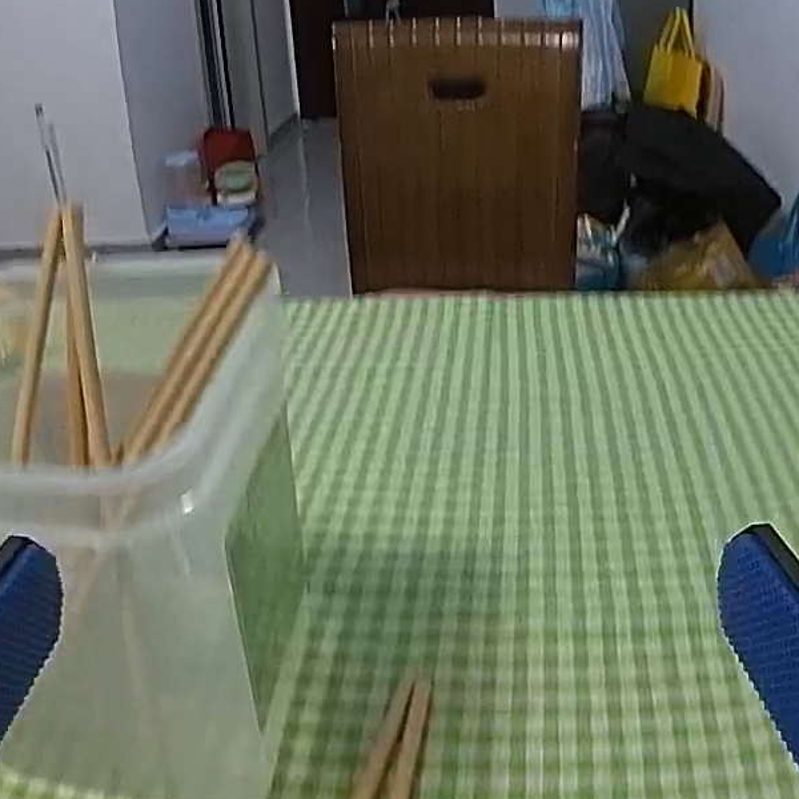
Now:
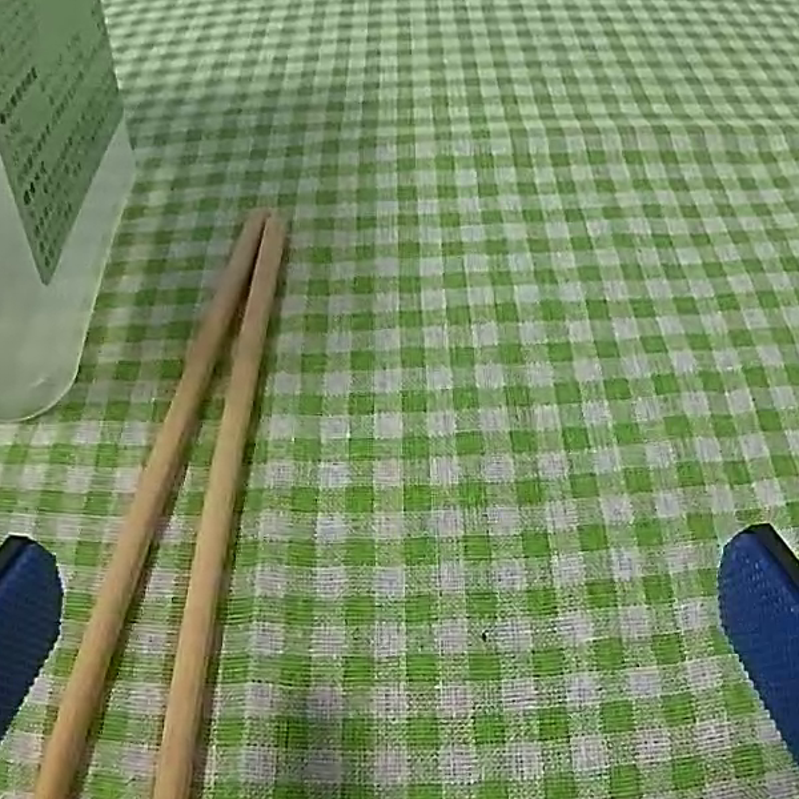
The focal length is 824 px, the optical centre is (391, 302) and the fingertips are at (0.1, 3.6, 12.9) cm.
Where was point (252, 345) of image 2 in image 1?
[404, 780]
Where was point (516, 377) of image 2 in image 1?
out of view
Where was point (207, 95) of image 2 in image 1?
[365, 550]
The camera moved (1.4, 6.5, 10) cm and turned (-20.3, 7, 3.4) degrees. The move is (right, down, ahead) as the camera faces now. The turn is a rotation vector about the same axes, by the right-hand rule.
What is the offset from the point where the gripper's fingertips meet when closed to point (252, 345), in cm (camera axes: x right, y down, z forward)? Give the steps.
In image 1: (404, 780)
Lens distortion: too large to triangulate
Depth by eye: about 22.5 cm
Right of the camera = (x - centre x) * depth / focal length = (252 - 391) * 22.5 / 824 = -3.8 cm
Down from the camera = (y - centre y) * depth / focal length = (345 - 302) * 22.5 / 824 = 1.2 cm
Offset = (right, down, depth) - fingertips = (-3.8, 1.2, 22.5) - (0.1, 3.6, 12.9) = (-3.9, -2.4, 9.6) cm
Would the fingertips close on that exact spot? no
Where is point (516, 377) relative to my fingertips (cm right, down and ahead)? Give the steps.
In image 1: out of view, so can't triangulate
Depth by eye: about 21.8 cm
Right of the camera = (x - centre x) * depth / focal length = (516 - 391) * 21.8 / 824 = 3.3 cm
Down from the camera = (y - centre y) * depth / focal length = (377 - 302) * 21.8 / 824 = 2.0 cm
Offset = (right, down, depth) - fingertips = (3.3, 2.0, 21.8) - (0.1, 3.6, 12.9) = (3.2, -1.6, 8.9) cm
Would the fingertips close on that exact spot? no
